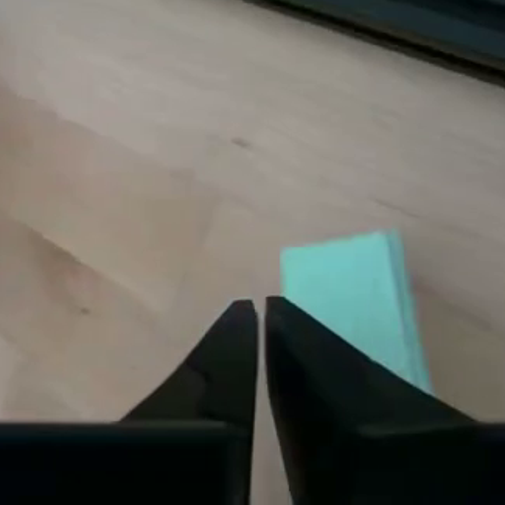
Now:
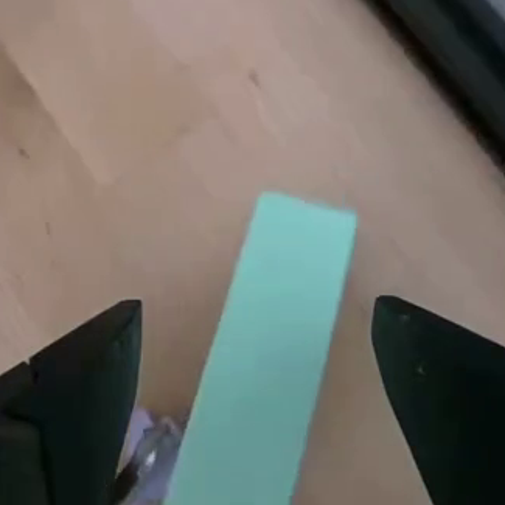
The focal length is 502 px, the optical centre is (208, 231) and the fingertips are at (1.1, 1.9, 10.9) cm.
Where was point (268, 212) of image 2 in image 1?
[294, 267]
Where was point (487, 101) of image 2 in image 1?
[460, 43]
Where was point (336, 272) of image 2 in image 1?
[386, 292]
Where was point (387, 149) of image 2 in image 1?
[399, 142]
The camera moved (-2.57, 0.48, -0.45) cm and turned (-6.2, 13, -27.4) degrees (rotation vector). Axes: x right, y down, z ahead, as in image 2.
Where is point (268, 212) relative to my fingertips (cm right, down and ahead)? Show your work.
In image 1: (294, 267)
Lens distortion: small
With the camera's turn undone = (294, 267) rotated by (6.2, -13, 27.4) degrees = (170, 223)
Disparity in x = 170 - 268 = -98 px
Pixels from centre = 170 - 208 = -38 px
Depth = (focal length · move right - pixels from centre · move ahead) / disparity = (502 · (-2.57) - (-38) · (-0.45)) / (-98) = (-1290.14 - 17.1) / (-98) = -1307.24 / (-98) = 13.3 cm
Right of the camera = (x - centre x) · depth / focal length = (268 - 208) · 13.3 / 502 = 1.6 cm
Down from the camera = (y - centre y) · depth / focal length = (212 - 231) · 13.3 / 502 = -0.5 cm
Offset = (right, down, depth) - fingertips = (1.6, -0.5, 13.3) - (1.1, 1.9, 10.9) = (0.5, -2.4, 2.4) cm
Between the fingers? no
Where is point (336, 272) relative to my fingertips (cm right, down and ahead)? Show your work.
In image 1: (386, 292)
Lens distortion: small
With the camera's turn undone = (386, 292) rotated by (6.2, -13, 27.4) degrees = (236, 282)
Disparity in x = 236 - 336 = -100 px
Pixels from centre = 236 - 208 = 28 px
Depth = (focal length · move right - pixels from centre · move ahead) / disparity = (502 · (-2.57) - 28 · (-0.45)) / (-100) = (-1290.14 - (-12.6)) / (-100) = -1277.54 / (-100) = 12.8 cm
Right of the camera = (x - centre x) · depth / focal length = (336 - 208) · 12.8 / 502 = 3.3 cm
Down from the camera = (y - centre y) · depth / focal length = (272 - 231) · 12.8 / 502 = 1.0 cm
Offset = (right, down, depth) - fingertips = (3.3, 1.0, 12.8) - (1.1, 1.9, 10.9) = (2.2, -0.9, 1.9) cm
Between the fingers? no
